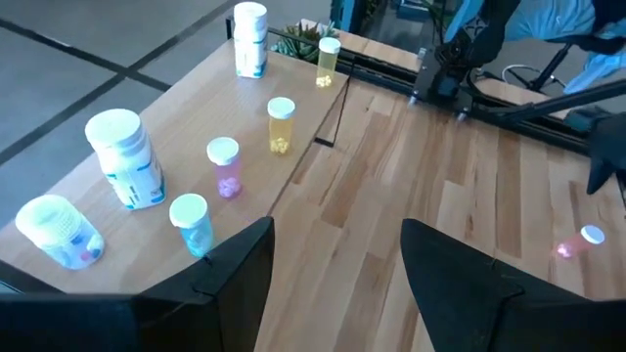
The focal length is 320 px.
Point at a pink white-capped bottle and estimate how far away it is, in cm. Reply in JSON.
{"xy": [588, 239], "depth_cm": 44.1}
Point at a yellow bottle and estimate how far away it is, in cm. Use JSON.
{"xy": [281, 106], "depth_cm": 31.5}
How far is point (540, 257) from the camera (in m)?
0.480
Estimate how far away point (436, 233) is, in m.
0.092
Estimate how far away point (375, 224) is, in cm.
48.6
